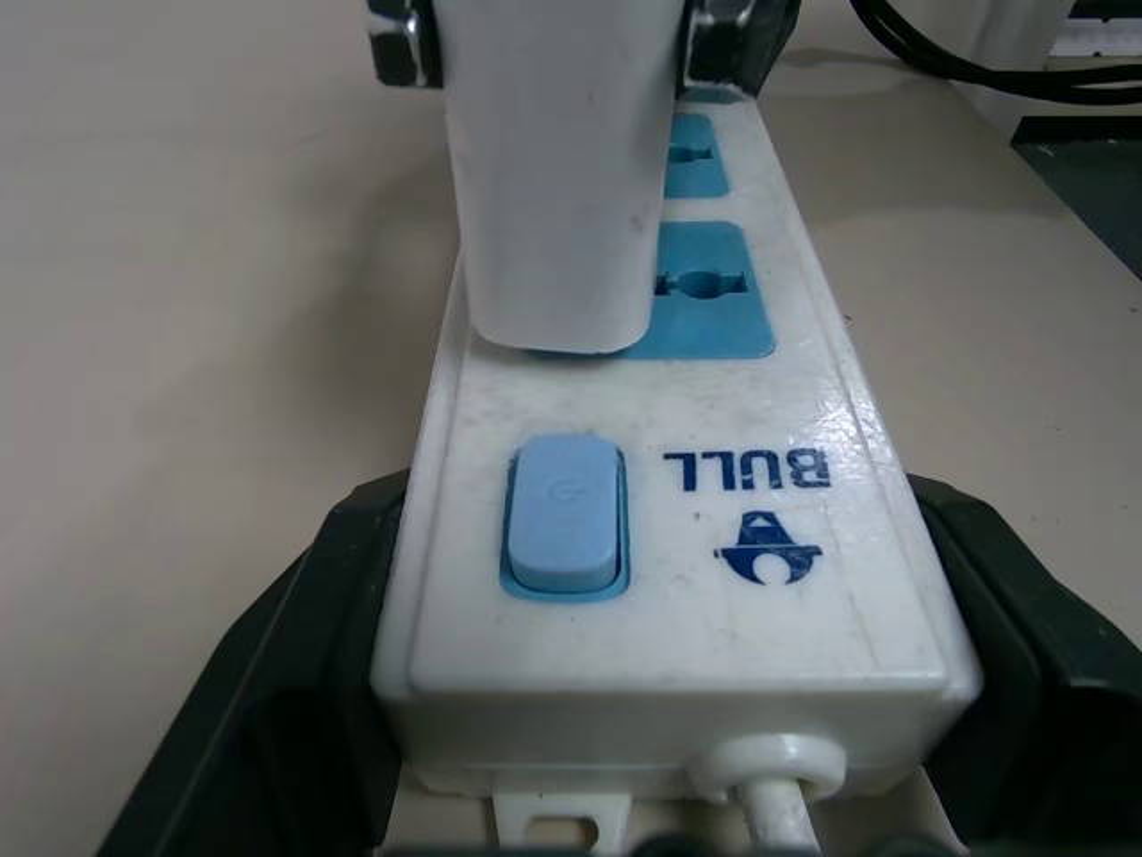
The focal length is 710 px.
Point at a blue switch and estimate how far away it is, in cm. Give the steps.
Pixel: (564, 540)
Opposite edges: (507, 517), (625, 517)
Size in pixels = 625 - 507 = 118 px
Real size ≈ 1.2 cm
Distance from the camera = focal length * real size / size in pixels = 710 * 1.2 / 118 = 7.2 cm
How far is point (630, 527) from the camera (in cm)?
7.6
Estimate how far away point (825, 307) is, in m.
0.10
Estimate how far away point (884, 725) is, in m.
0.07
